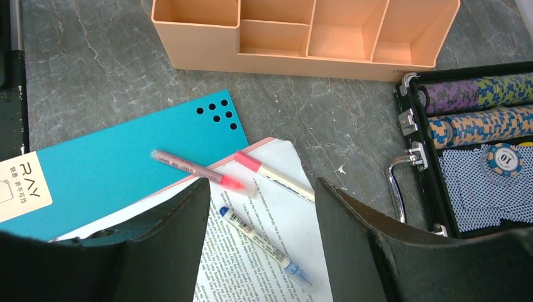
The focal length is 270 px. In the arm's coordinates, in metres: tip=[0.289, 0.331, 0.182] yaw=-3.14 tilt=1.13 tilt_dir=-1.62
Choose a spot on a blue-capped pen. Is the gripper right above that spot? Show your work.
Blue-capped pen: at (264, 241)
Going straight down, the gripper lands at: (245, 200)
Offset right in the image ≈ 0.020 m
Offset up in the image ≈ -0.043 m
Image right, in the arm's axes = (cos(yaw), sin(yaw)) = (cos(-3.14), sin(-3.14)) = (-1.000, -0.002)
Image up, in the arm's axes = (-sin(yaw), cos(yaw)) = (0.002, -1.000)
Move = offset right × image right + offset up × image up = 0.020 × (-1.000, -0.002) + (-0.043) × (0.002, -1.000) = (-0.020, 0.043) m
Target = tip + move = (0.289, 0.331) + (-0.020, 0.043) = (0.269, 0.374) m
Length of the move = √((-0.020)² + 0.043²) = 0.047 m
Lined up (within 0.02 m)? 0.047 ≥ 0.02, so no
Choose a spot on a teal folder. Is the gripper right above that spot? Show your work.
Teal folder: at (120, 158)
Going straight down, the gripper lands at: (245, 200)
Offset right in the image ≈ -0.138 m
Offset up in the image ≈ 0.043 m
Image right, in the arm's axes = (cos(yaw), sin(yaw)) = (cos(-3.14), sin(-3.14)) = (-1.000, -0.002)
Image up, in the arm's axes = (-sin(yaw), cos(yaw)) = (0.002, -1.000)
Move = offset right × image right + offset up × image up = -0.138 × (-1.000, -0.002) + 0.043 × (0.002, -1.000) = (0.138, -0.043) m
Target = tip + move = (0.289, 0.331) + (0.138, -0.043) = (0.427, 0.288) m
Length of the move = √(0.138² + (-0.043)²) = 0.145 m
Lined up (within 0.02 m)? 0.145 ≥ 0.02, so no
